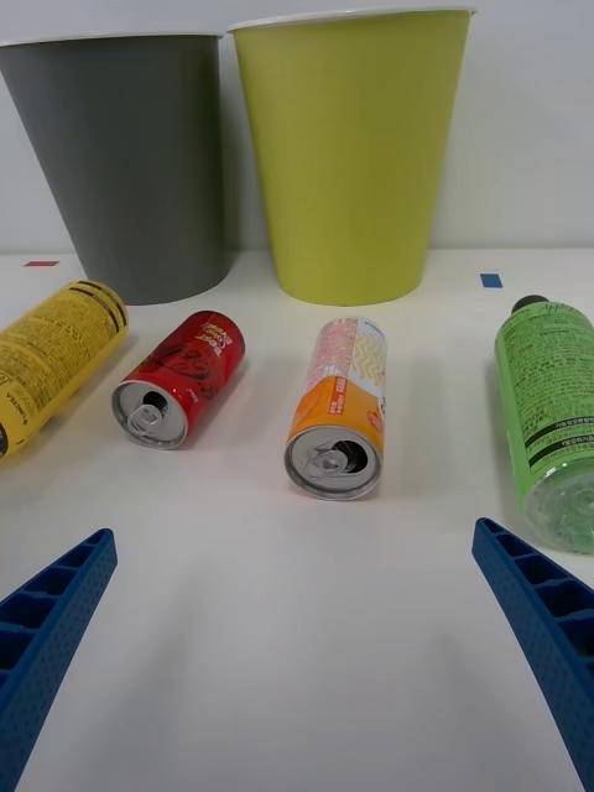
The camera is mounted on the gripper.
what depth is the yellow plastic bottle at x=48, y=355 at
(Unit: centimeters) The depth is 32.8 centimeters.
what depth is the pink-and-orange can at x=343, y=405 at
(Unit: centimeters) The depth is 25.8 centimeters.
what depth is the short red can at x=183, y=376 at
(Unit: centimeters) The depth is 30.5 centimeters.
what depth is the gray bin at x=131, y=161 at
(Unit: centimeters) The depth is 41.4 centimeters.
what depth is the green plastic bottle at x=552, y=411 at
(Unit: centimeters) The depth is 23.1 centimeters.
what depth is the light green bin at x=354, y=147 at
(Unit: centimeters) The depth is 38.2 centimeters.
